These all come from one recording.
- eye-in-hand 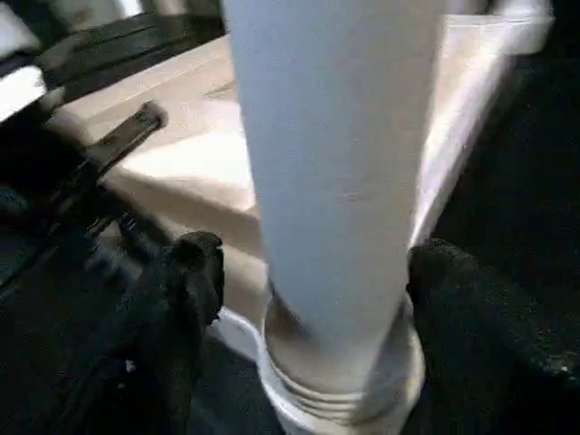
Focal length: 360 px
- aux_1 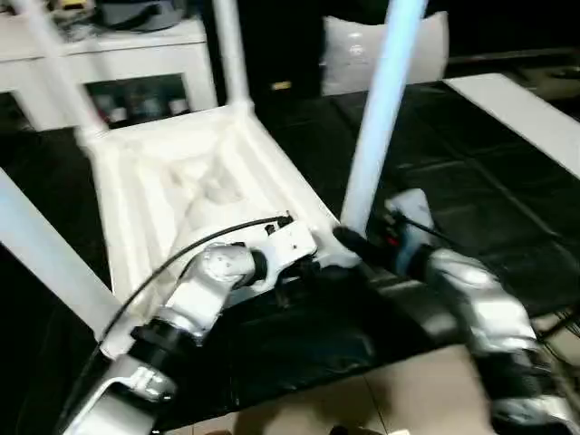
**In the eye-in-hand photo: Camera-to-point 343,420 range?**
about 10.3 cm

